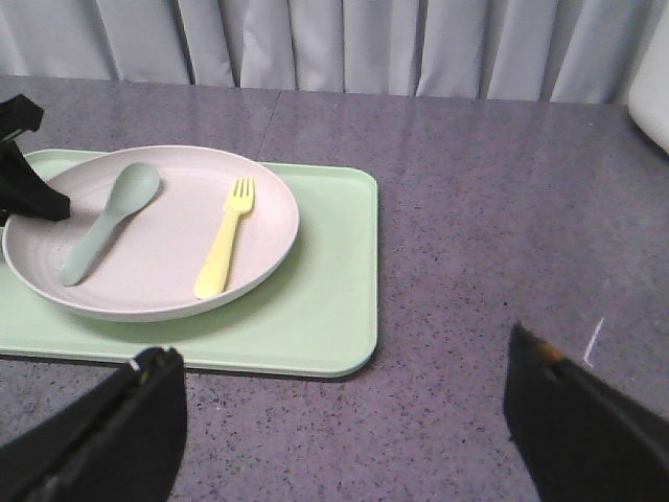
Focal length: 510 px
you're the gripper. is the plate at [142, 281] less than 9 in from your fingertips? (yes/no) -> No
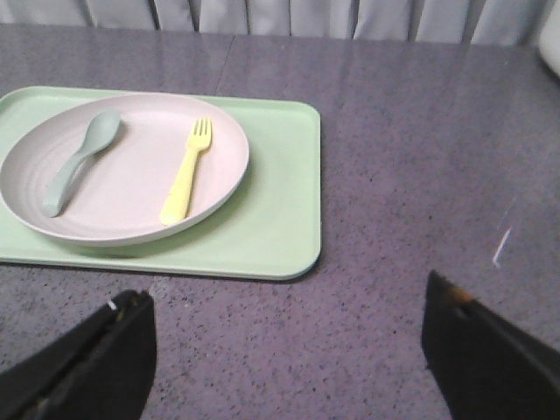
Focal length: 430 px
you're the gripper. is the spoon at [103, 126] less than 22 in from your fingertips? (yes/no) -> Yes
